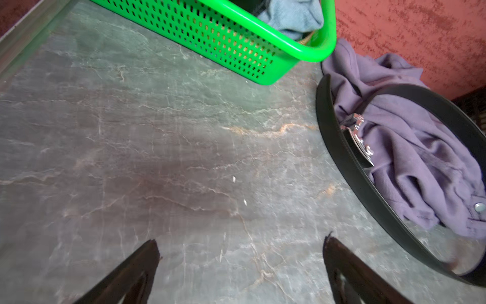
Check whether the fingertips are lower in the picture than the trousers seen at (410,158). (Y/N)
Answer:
Y.
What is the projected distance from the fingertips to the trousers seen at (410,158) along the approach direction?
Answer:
Roughly 16.4 centimetres ahead of the tips.
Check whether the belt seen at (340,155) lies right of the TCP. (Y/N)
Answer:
Y
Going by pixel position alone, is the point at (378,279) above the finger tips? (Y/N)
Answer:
N.
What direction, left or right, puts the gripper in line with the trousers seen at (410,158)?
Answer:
Hmm, right.
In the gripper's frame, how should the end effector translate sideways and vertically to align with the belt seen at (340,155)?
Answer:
To center the belt seen at (340,155) on the tool axis, the gripper moves 15.7 centimetres right and 4.1 centimetres down.
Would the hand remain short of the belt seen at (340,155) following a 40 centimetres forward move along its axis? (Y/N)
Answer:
N
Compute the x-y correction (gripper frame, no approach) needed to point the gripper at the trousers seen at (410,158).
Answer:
Move the gripper 25.8 centimetres right and 3.9 centimetres down.
